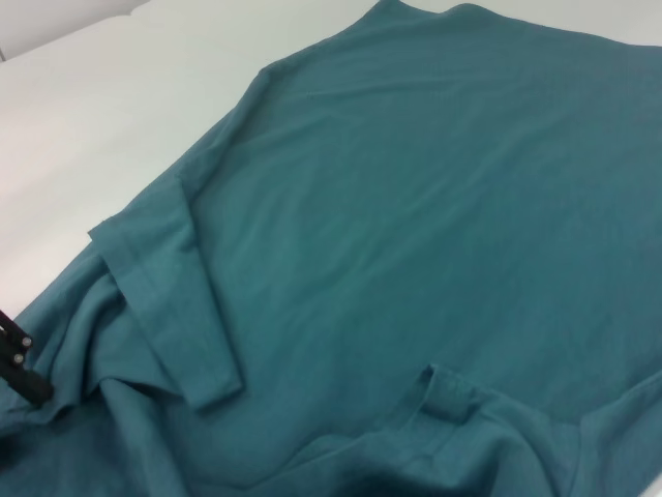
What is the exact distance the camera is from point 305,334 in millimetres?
381

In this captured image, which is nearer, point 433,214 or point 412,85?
point 433,214

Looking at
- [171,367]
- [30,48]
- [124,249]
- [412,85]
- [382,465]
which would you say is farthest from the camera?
[30,48]

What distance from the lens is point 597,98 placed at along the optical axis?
54.1 cm

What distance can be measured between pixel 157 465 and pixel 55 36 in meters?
0.74

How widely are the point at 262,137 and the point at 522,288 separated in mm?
278

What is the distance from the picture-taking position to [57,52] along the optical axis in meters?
0.80

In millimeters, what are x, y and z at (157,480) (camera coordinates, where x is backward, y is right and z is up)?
(-305, -87, -111)

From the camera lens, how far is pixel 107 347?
1.262ft

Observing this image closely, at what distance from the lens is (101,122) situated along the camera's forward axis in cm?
64.1

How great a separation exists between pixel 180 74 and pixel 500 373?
0.52 m

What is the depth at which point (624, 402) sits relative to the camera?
1.032ft

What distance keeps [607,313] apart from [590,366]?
0.04 metres

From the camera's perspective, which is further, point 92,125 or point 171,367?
point 92,125

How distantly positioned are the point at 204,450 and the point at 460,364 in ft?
0.48

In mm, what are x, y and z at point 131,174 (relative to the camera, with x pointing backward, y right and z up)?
(-556, -181, 67)

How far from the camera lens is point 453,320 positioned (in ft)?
1.23

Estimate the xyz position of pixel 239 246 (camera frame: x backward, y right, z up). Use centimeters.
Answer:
(-44.9, -7.0, 0.3)

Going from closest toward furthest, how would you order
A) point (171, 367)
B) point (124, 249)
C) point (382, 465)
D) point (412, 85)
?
1. point (382, 465)
2. point (171, 367)
3. point (124, 249)
4. point (412, 85)

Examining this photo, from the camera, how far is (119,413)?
0.34 meters

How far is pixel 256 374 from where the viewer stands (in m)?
0.36

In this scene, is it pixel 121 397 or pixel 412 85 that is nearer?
pixel 121 397

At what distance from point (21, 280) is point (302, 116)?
0.899 feet
